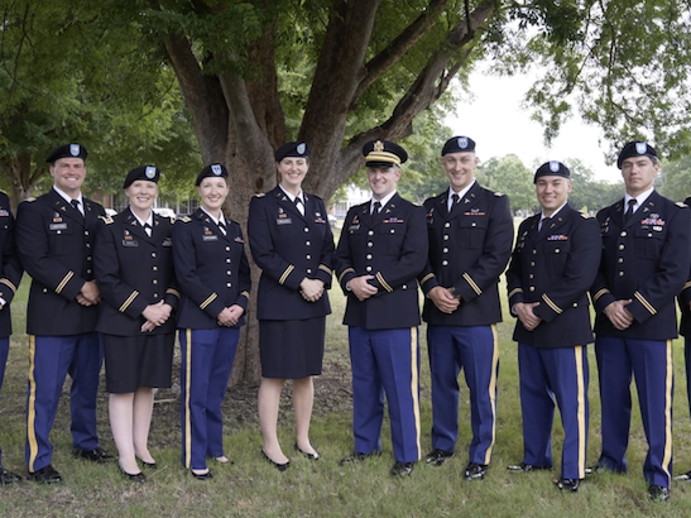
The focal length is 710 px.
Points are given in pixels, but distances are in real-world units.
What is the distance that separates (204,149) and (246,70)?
7.13 ft

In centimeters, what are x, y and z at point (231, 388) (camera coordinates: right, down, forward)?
(-116, 132, 722)

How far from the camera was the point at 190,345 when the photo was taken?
4861 millimetres

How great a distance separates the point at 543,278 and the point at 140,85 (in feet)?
15.4

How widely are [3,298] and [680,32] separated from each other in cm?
713

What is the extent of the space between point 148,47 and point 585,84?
6274 mm

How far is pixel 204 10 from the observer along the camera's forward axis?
17.1 feet

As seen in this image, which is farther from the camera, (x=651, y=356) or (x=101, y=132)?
(x=101, y=132)

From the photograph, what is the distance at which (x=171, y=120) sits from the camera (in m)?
16.0

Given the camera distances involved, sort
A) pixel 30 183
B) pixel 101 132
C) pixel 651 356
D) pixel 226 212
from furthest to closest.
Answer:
1. pixel 30 183
2. pixel 101 132
3. pixel 226 212
4. pixel 651 356

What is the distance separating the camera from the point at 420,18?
6.84 metres

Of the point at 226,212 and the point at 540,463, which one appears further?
the point at 226,212

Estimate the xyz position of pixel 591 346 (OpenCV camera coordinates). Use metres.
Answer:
(3.49, 1.25, 10.06)

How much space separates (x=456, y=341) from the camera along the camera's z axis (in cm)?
509

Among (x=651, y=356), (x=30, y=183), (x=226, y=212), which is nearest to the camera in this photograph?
(x=651, y=356)

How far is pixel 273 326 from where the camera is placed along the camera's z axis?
5.05 metres

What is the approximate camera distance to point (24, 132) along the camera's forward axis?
16.6m

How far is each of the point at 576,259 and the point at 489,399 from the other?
1178 mm

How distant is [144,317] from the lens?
4783 mm

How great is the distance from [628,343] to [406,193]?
166 ft

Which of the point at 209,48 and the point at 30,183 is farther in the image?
the point at 30,183

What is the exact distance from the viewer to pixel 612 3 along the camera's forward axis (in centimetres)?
683

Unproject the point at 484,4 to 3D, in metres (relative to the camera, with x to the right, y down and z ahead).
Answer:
(1.42, -2.61, 7.26)
